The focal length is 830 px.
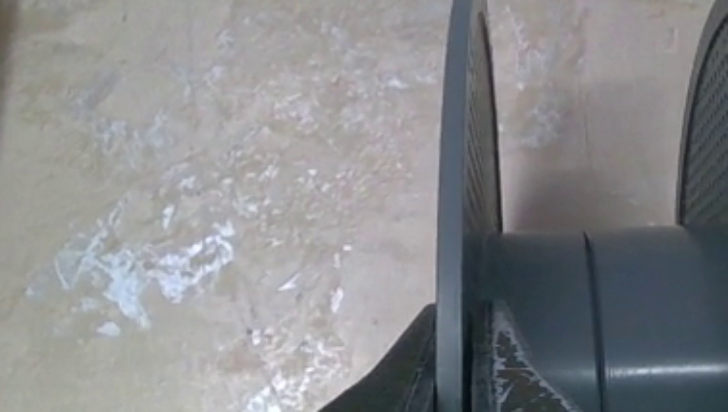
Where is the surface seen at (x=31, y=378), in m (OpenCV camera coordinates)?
(-0.119, 0.063, 0.330)

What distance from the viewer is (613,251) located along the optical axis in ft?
0.558

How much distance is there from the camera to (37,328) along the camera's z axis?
0.333 meters

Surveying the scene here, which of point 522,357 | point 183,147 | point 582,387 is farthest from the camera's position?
point 183,147

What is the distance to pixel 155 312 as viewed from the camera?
0.324 metres

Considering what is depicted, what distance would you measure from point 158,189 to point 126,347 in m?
0.059

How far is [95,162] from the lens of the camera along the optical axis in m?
0.338

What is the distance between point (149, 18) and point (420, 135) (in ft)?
0.391

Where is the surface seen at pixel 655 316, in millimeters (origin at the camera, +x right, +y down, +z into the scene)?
(58, 22, 159)

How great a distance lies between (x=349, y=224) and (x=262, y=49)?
0.078 m

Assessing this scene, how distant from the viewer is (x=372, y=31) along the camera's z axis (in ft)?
1.063

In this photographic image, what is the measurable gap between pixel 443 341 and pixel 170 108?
0.816 ft

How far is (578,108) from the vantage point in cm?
30.3

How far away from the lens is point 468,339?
0.116 metres

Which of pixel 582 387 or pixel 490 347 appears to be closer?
pixel 490 347

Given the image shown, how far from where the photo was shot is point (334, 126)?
1.055 ft

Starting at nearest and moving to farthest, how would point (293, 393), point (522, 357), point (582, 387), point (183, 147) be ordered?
point (522, 357) → point (582, 387) → point (293, 393) → point (183, 147)

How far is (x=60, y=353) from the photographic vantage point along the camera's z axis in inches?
12.97

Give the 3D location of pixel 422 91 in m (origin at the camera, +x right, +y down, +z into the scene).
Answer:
(0.023, -0.044, 0.316)

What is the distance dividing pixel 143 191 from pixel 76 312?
0.166 feet

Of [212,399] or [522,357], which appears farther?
[212,399]

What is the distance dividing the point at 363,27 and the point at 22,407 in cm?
18.8

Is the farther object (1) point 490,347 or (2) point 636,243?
(2) point 636,243
